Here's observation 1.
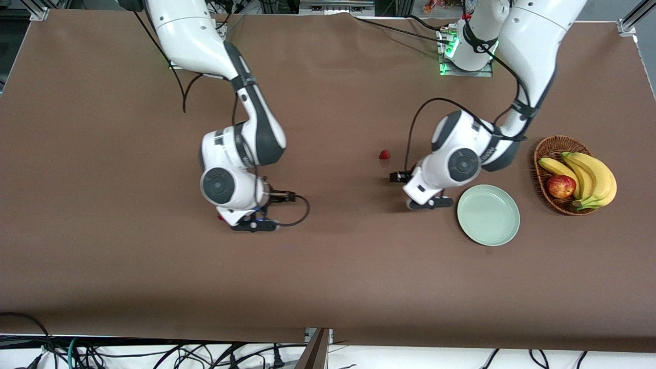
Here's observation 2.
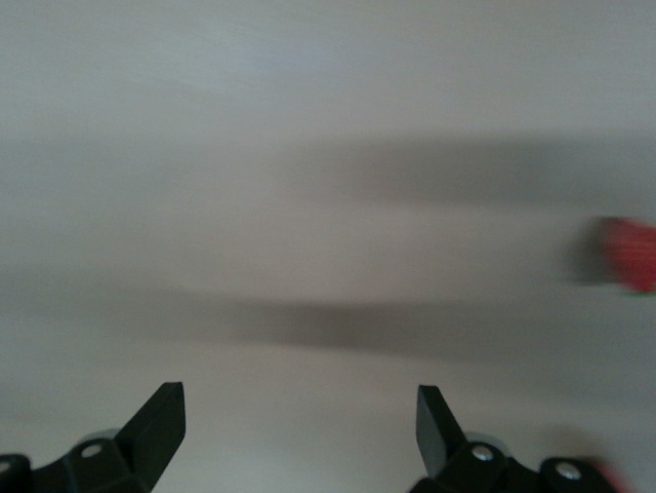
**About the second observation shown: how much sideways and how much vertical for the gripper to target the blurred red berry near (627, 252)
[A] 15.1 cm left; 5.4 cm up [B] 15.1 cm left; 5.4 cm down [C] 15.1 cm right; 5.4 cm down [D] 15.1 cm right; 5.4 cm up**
D

